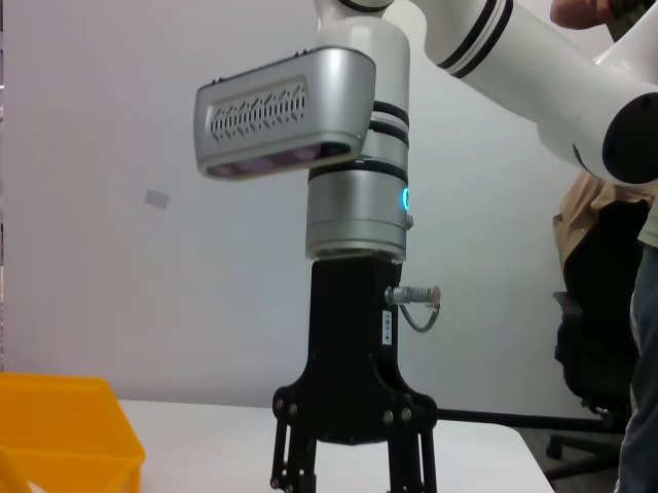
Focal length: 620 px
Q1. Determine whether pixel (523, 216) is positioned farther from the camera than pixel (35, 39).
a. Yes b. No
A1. a. Yes

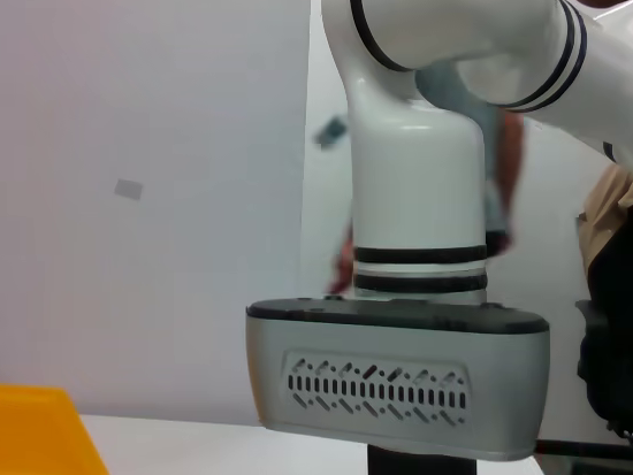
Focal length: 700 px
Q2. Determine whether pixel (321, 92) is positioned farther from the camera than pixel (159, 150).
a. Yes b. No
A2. a. Yes

